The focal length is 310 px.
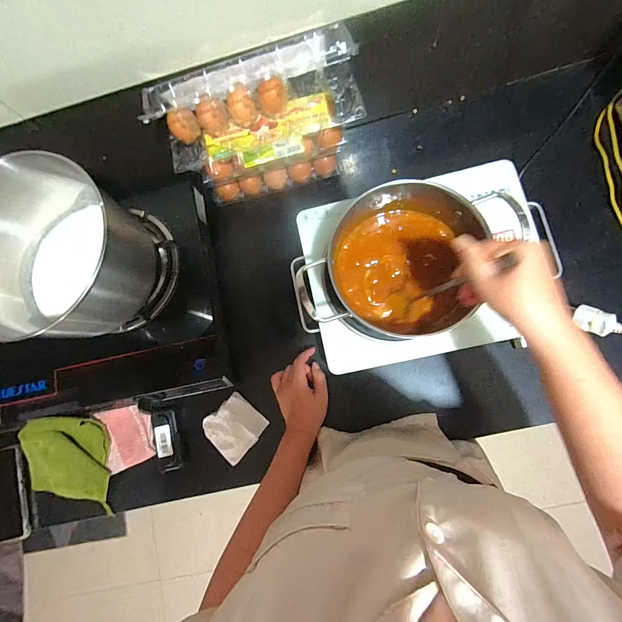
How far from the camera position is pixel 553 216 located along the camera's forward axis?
547 mm

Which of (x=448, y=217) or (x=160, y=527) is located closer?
(x=448, y=217)

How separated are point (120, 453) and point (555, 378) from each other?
657 mm

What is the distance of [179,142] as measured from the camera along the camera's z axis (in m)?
0.459

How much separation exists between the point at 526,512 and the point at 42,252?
0.651m

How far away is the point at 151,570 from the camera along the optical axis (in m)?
1.312

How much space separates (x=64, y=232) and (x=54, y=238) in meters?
0.016

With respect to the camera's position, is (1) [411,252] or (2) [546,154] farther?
(2) [546,154]

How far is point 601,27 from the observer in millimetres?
475

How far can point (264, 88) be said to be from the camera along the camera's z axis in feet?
1.394

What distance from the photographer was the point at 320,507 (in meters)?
0.243

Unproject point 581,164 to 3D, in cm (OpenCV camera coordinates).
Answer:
(47.3, -25.5, 53.8)

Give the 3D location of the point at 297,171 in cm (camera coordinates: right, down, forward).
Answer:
(-2.3, -25.1, 55.8)

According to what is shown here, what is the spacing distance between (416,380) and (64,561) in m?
1.866

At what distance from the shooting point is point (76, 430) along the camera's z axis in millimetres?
537

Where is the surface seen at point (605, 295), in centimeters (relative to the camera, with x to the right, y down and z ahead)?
(48.9, -2.6, 51.0)

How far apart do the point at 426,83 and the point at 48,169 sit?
610 mm

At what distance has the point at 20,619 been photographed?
133.7cm

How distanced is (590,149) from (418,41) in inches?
13.91

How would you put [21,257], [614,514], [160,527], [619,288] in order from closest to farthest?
[614,514]
[21,257]
[619,288]
[160,527]

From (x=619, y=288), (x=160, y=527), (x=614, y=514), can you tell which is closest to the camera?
(x=614, y=514)

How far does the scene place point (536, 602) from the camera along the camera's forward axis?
0.163 m

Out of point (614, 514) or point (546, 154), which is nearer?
point (614, 514)
